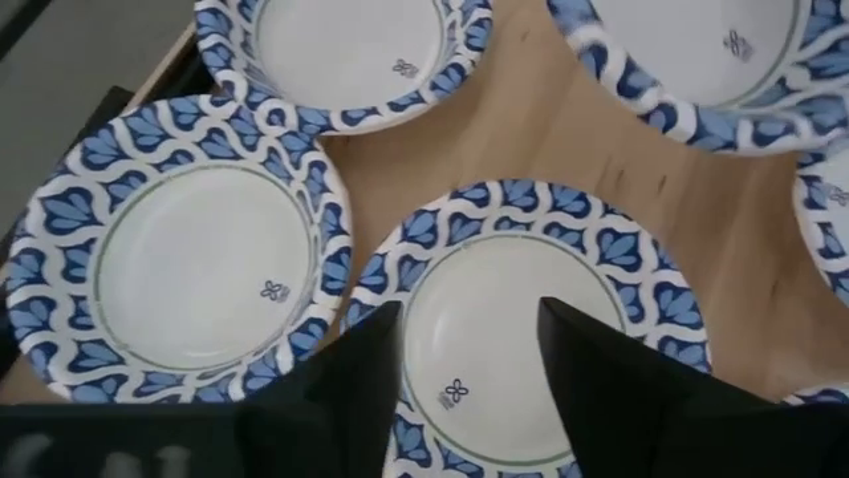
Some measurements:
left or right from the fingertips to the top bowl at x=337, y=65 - left
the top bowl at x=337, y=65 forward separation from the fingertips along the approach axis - 23.3 centimetres
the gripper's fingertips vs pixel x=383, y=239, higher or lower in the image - lower
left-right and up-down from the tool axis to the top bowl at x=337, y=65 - left: 7.6 centimetres, up: 7.1 centimetres
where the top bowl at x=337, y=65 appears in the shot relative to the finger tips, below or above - above
